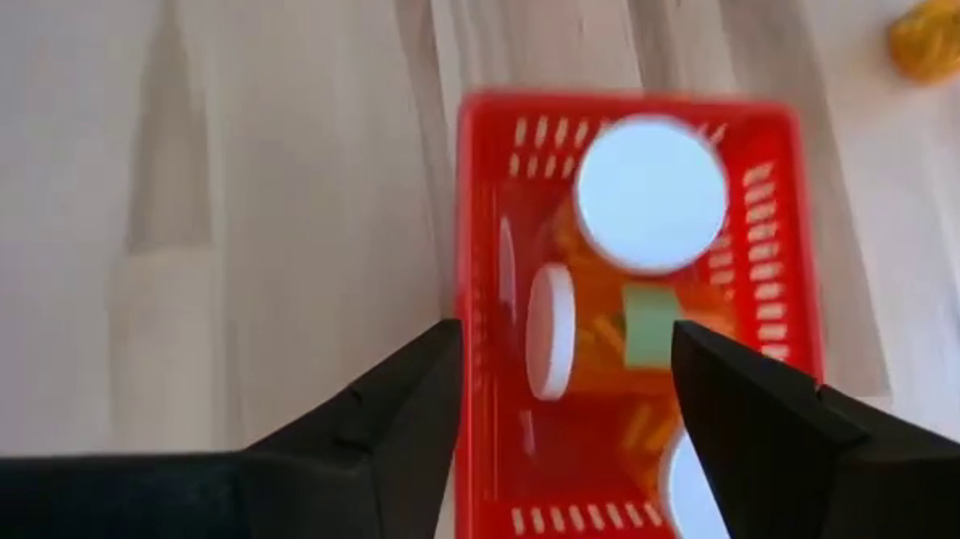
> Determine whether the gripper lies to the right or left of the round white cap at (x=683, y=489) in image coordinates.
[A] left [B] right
[A] left
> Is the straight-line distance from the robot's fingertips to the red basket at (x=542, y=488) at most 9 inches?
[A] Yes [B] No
[A] Yes
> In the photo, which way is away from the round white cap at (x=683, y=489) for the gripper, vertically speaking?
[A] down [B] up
[B] up
